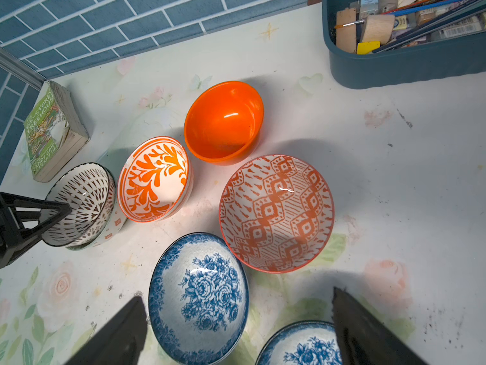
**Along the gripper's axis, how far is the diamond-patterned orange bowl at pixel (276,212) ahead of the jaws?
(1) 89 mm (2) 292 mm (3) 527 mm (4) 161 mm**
4

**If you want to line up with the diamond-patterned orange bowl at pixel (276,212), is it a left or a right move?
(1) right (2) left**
1

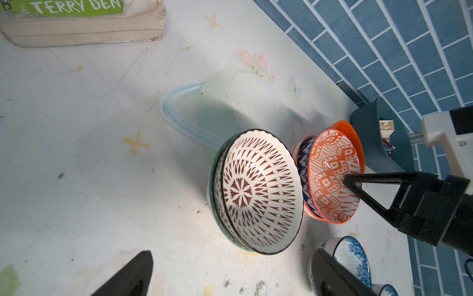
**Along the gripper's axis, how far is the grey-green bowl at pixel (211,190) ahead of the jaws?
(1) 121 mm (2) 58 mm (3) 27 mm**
2

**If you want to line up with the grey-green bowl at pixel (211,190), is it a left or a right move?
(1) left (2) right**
1

